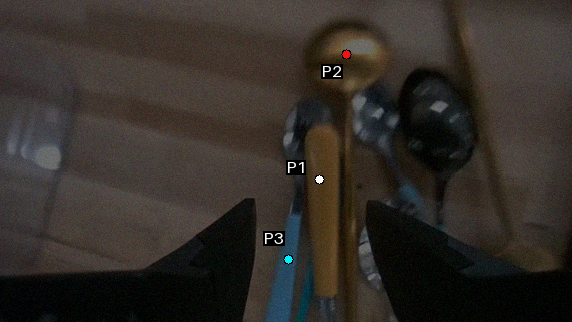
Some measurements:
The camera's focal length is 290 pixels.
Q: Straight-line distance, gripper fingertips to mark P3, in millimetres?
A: Mark P3 is 79 mm away.
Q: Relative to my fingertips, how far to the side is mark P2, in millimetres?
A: Something like 22 mm to the right.
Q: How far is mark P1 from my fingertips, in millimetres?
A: 58 mm.
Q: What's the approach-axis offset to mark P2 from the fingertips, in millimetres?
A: 84 mm in the pointing direction.
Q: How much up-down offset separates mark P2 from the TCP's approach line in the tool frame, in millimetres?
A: Go 54 mm up.
